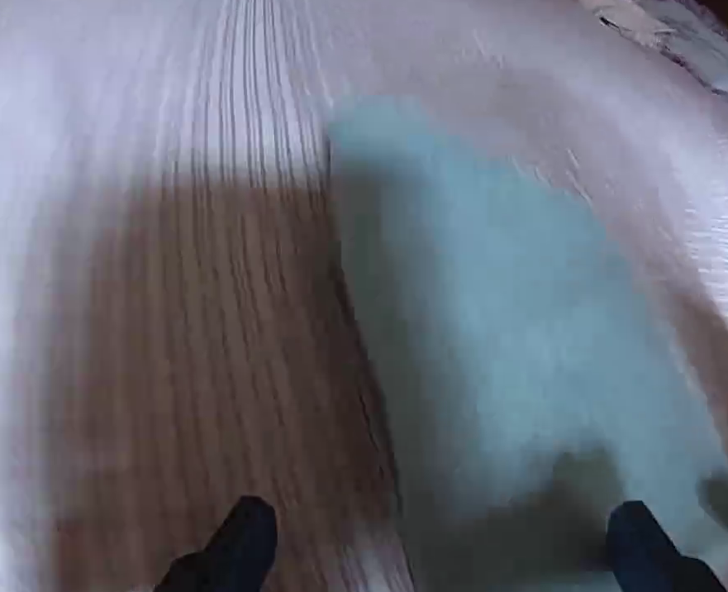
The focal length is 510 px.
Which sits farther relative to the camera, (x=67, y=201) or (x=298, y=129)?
(x=298, y=129)

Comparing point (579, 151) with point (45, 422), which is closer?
point (45, 422)

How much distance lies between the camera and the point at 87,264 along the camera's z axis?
18.8 cm

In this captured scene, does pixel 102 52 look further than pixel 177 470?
Yes

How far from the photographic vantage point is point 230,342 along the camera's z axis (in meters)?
0.19

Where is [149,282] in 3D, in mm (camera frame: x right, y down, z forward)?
(-88, -8, 193)

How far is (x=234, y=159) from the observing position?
25.6 cm

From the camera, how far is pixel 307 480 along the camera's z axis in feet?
0.55

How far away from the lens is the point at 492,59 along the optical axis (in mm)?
495

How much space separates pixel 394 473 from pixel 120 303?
12.4cm

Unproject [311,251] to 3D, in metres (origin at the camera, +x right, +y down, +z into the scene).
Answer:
(-0.024, -0.020, 0.232)

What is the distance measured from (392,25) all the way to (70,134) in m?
0.35

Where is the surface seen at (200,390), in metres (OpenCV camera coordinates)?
(-0.059, 0.032, 0.173)

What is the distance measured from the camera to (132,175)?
0.740 feet

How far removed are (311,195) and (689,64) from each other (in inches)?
50.60

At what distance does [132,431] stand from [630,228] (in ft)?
1.21

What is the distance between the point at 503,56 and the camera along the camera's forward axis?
1.701ft

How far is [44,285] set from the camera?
0.574 ft

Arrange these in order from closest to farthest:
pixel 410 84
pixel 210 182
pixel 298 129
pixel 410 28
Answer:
pixel 210 182 < pixel 298 129 < pixel 410 84 < pixel 410 28

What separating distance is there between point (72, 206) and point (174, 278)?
0.07 metres

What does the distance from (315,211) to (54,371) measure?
0.472ft

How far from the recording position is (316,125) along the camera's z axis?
11.81 inches

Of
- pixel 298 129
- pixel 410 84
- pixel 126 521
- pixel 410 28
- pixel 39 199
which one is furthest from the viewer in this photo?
pixel 410 28
